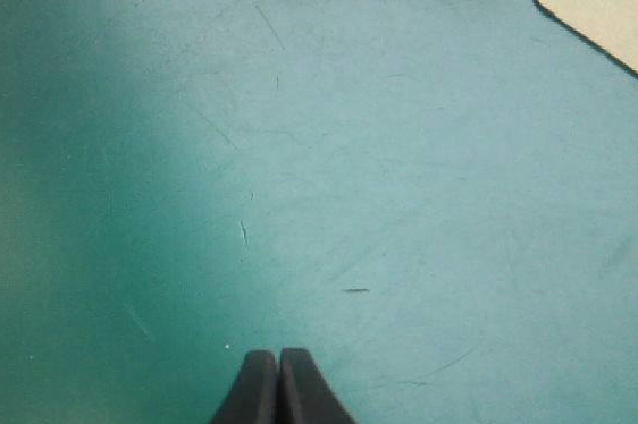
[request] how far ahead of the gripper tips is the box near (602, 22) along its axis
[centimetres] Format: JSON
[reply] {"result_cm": 15.7}
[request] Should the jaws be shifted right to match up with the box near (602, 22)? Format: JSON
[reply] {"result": true}
